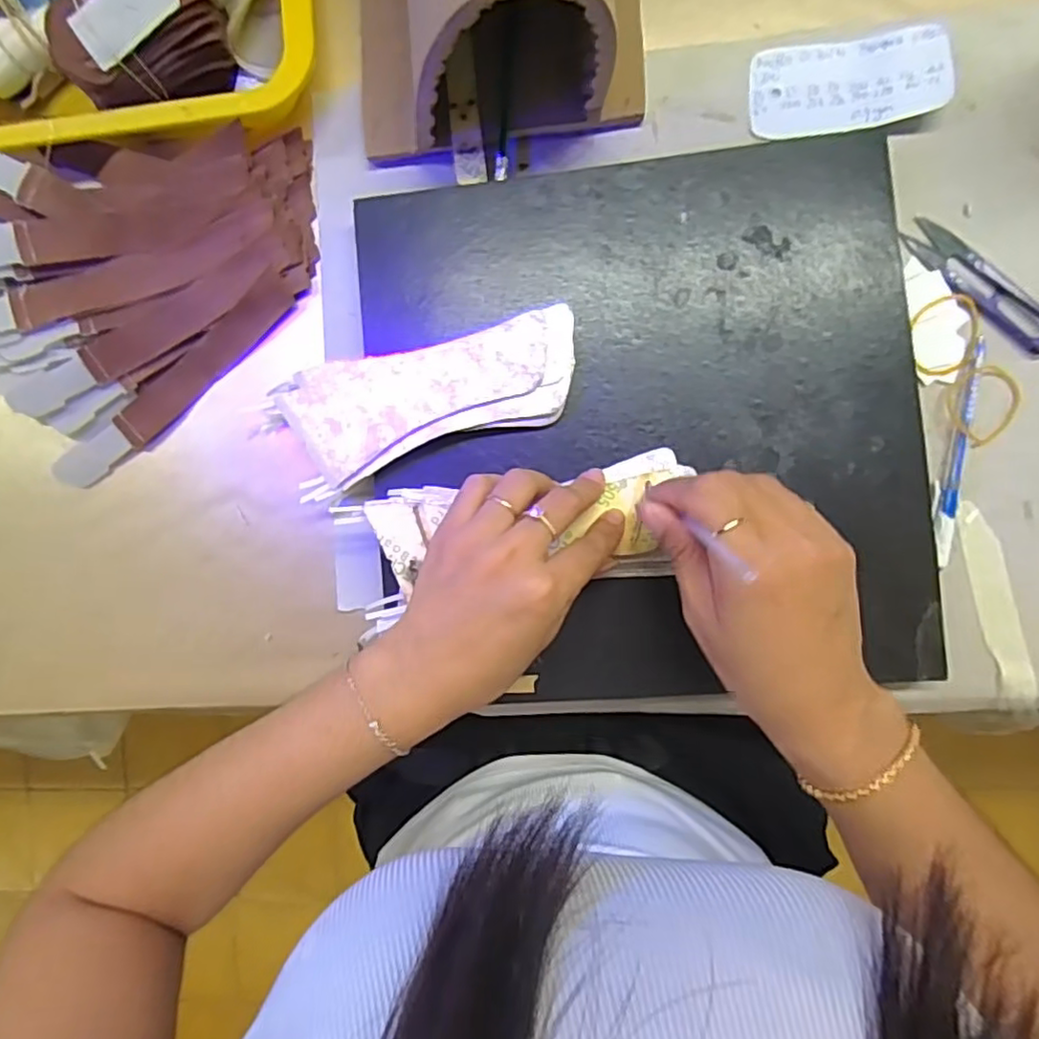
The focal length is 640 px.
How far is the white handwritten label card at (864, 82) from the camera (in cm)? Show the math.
Edge pixels: (748, 100), (954, 66)
Actual span across the view ≈ 12.0 cm
Apparent span = √((954 − 748)² + (100 − 66)²) = 209 px
Depth = focal length × actual span / apparent span = 640 × 12.0 / 209 = 36.7 cm
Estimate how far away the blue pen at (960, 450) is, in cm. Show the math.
Edge pixels: (976, 332), (938, 565)
Actual span across the view ≈ 13.5 cm
Apparent span = √((976 − 938)² + (565 − 332)²) = 236 px
Depth = focal length × actual span / apparent span = 640 × 13.5 / 236 = 36.6 cm
